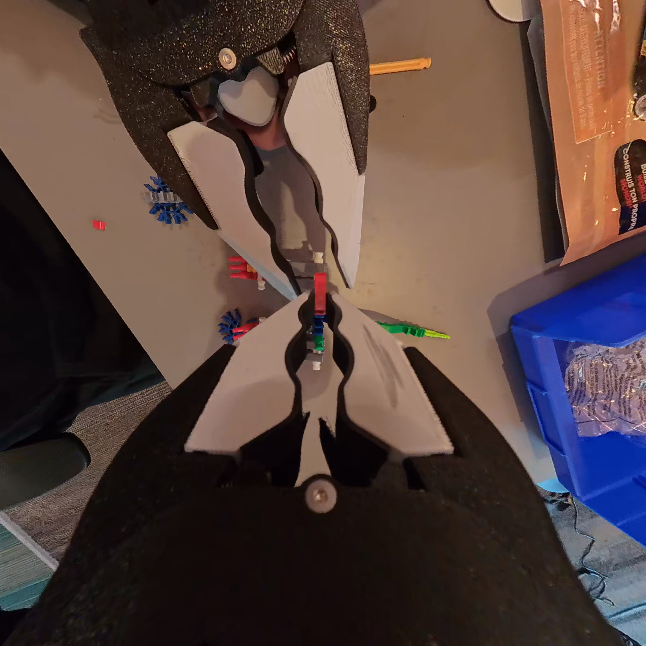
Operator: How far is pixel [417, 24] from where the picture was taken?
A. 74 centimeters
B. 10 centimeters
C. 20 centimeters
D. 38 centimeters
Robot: C
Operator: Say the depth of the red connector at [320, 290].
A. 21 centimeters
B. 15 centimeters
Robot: B
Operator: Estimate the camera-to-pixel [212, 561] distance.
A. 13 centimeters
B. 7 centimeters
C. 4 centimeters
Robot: C
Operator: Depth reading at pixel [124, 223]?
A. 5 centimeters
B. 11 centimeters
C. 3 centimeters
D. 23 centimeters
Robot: D
